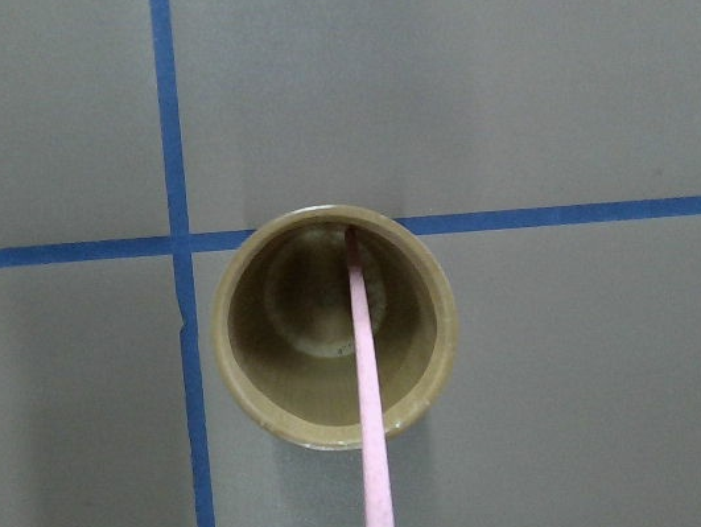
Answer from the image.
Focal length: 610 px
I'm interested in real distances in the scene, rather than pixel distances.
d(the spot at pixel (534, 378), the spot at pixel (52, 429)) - 27 centimeters
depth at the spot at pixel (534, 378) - 35 centimeters
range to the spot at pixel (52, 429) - 33 centimeters
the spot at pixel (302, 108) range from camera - 33 centimeters
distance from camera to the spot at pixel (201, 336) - 33 centimeters
